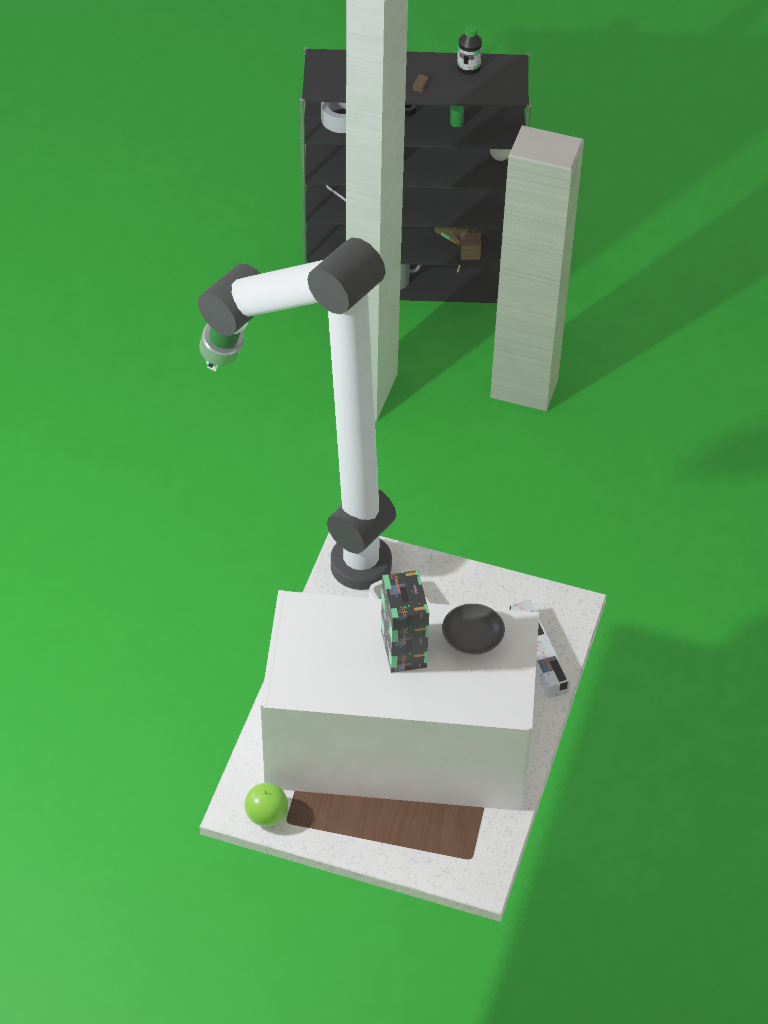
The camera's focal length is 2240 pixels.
What is the distance between the camera and the bowl located at column 473, row 628? Tell me briefly.
Answer: Roughly 13.4 feet from the viewpoint.
Depth comparison between the spot at pixel column 412, row 747 and the spot at pixel column 664, row 162: which is farther? Answer in a sentence.
Answer: The spot at pixel column 664, row 162 is further.
How much further from the camera does the spot at pixel column 539, row 968 appear to be than the spot at pixel column 304, row 634? Tell me briefly.
Answer: About 2.2 feet further away.
Farther one, the spot at pixel column 322, row 491 or the box located at column 404, row 621? Tell me briefly.
Answer: the spot at pixel column 322, row 491
